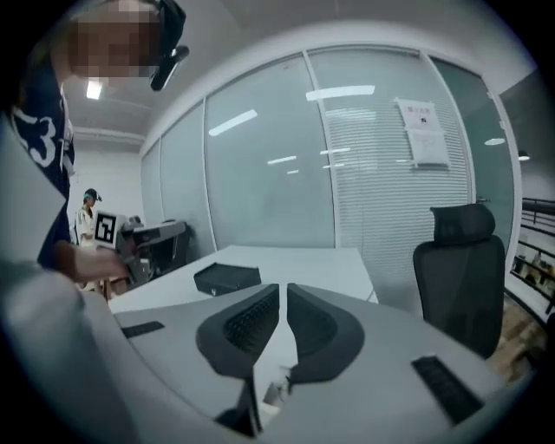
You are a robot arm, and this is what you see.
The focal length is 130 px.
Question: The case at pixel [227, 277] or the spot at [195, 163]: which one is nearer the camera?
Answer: The case at pixel [227, 277].

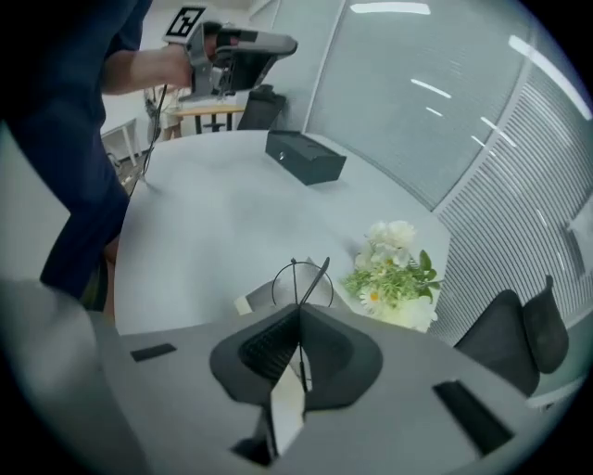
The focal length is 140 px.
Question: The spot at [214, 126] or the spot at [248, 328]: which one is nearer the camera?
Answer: The spot at [248, 328].

